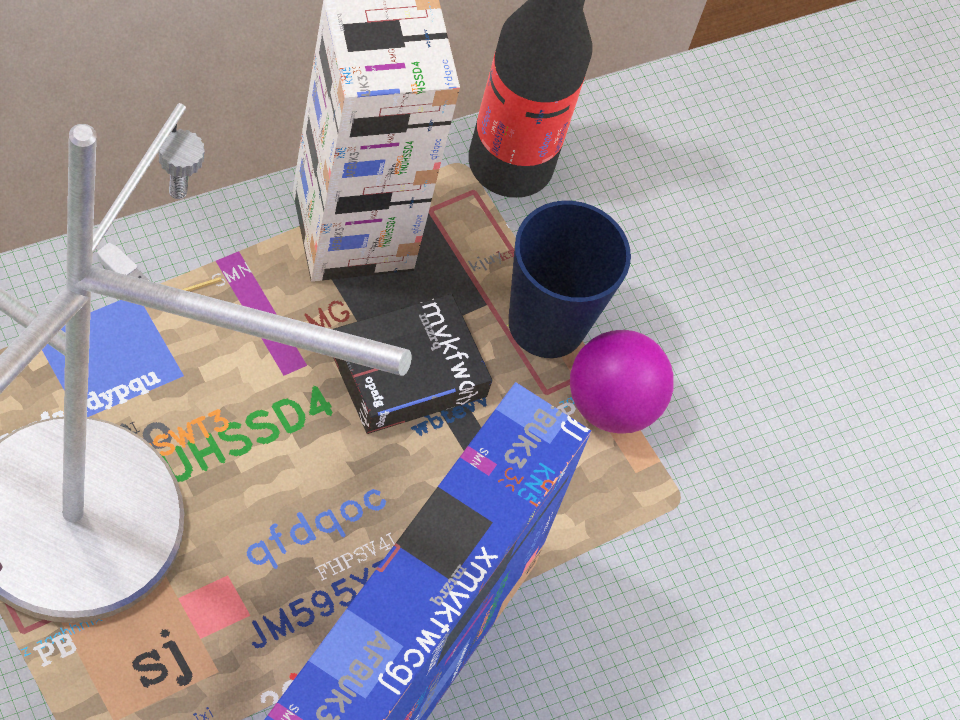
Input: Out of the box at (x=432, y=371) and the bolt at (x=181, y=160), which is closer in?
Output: the bolt
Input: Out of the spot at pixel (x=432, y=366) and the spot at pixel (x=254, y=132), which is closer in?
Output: the spot at pixel (x=432, y=366)
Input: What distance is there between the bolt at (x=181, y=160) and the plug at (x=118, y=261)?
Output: about 0.32 m
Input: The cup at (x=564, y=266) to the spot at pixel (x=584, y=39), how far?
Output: about 0.16 m
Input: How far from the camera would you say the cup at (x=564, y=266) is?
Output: about 1.67 m
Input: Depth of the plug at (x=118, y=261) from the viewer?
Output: about 1.65 m
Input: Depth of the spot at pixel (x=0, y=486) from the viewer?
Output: about 1.55 m
